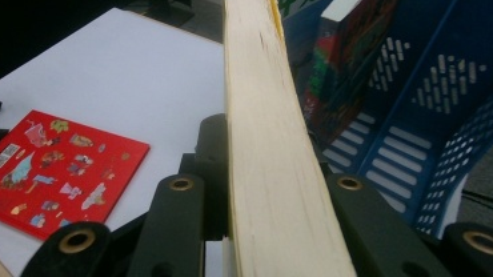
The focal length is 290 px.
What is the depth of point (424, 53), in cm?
28.2
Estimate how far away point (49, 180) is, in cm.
42.1
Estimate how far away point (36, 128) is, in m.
0.486
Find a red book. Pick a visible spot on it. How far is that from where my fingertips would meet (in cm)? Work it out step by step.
Where the fingertips would meet: at (243, 134), depth ≈ 11.2 cm
Red book: at (49, 180), depth ≈ 42.1 cm
Forward = object depth - fingertip depth = 42.1 - 11.2 = 30.9 cm
Right of the fingertips ≈ -25.9 cm
Down from the fingertips ≈ 8.6 cm
Distance = sqrt(forward^2 + right^2 + down^2) = sqrt(30.9^2 + (-25.9)^2 + 8.6^2) = 41.2 cm
